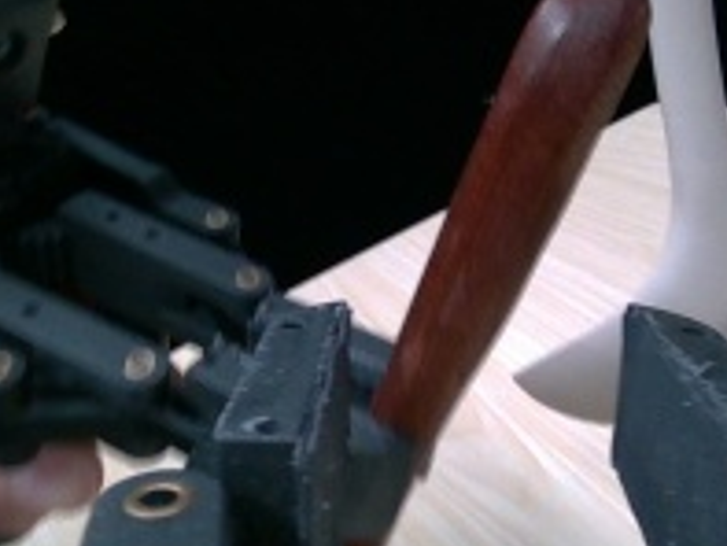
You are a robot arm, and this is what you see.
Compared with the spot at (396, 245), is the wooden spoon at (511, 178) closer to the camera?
Yep.
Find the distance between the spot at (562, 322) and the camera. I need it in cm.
Approximately 43.9 cm.
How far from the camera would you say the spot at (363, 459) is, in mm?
Approximately 124 mm.
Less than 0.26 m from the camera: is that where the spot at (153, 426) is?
Yep.
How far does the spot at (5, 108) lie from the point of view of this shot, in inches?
Approximately 7.0 in.
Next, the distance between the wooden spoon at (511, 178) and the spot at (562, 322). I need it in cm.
Approximately 36.4 cm.
